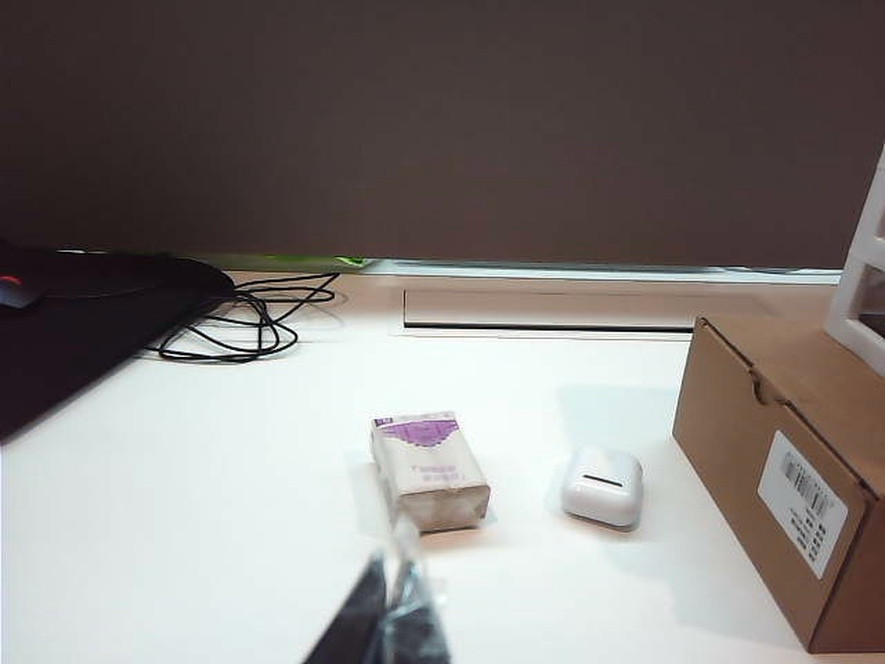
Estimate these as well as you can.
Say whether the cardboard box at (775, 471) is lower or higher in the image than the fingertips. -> The cardboard box at (775, 471) is higher in the image.
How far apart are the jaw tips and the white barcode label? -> Measured at the fingertips, my distance to the white barcode label is 10.6 inches.
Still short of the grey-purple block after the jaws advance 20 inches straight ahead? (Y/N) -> N.
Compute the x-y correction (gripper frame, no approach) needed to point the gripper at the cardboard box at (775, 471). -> To center the cardboard box at (775, 471) on the tool axis, the gripper moves 6.7 inches to the right and 5.4 inches down.
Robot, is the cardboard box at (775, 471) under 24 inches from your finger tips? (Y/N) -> Y.
